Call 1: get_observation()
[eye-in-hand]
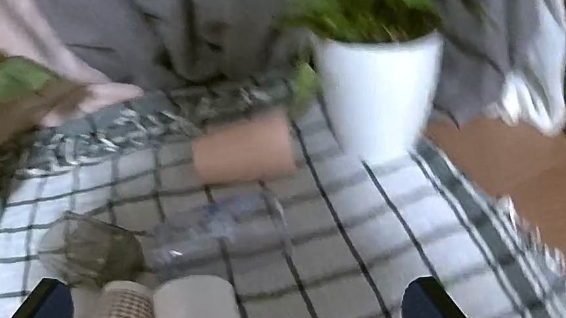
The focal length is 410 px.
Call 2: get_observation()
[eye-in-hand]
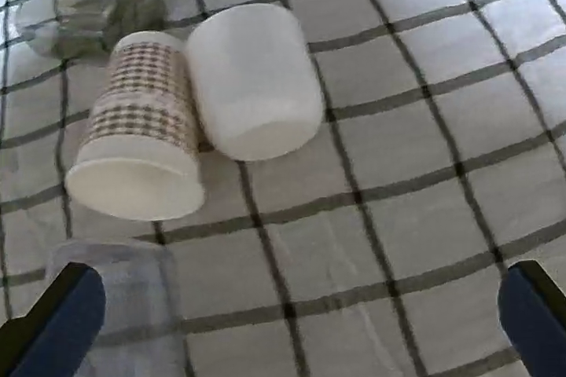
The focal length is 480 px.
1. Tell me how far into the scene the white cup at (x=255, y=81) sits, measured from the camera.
9.2 in.
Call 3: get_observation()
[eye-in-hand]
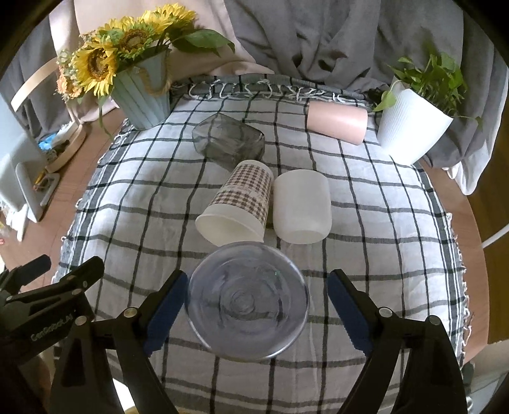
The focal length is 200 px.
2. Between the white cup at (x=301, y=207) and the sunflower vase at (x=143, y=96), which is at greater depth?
The sunflower vase.
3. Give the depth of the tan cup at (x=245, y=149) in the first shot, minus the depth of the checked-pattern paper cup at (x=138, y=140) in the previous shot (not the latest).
8.1 in.
